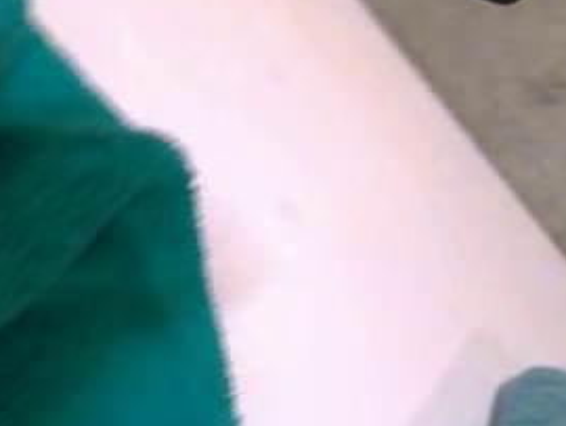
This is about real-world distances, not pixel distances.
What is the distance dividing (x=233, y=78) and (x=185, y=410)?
250mm

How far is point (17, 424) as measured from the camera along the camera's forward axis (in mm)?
181

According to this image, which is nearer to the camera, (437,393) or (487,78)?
(437,393)

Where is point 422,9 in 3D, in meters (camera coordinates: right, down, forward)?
(0.112, -0.167, 0.697)

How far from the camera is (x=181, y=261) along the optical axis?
245 millimetres

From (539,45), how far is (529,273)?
0.614 feet

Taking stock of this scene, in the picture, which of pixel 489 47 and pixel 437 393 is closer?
pixel 437 393

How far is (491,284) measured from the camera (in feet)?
1.72

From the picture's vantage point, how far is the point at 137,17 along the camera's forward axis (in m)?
0.40

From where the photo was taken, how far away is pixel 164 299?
23.4 cm

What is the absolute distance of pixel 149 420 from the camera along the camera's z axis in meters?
0.21

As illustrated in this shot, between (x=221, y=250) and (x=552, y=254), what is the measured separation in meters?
0.40

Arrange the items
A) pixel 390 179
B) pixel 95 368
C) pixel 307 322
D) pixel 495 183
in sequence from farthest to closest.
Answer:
1. pixel 495 183
2. pixel 390 179
3. pixel 307 322
4. pixel 95 368

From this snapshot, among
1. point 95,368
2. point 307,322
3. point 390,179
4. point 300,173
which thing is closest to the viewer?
point 95,368

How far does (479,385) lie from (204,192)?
0.579 ft

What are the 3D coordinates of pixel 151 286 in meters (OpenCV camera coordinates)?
(-0.037, 0.021, 0.232)

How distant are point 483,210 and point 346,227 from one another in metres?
0.21

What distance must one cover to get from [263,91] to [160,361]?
0.26 m

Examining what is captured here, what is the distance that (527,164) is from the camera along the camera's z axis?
2.264 ft

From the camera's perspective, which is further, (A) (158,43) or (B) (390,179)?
(B) (390,179)

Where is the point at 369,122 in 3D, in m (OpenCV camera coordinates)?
(0.054, -0.058, 0.545)

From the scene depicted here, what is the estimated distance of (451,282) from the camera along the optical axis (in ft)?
1.58

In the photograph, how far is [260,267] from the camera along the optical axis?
0.35 m
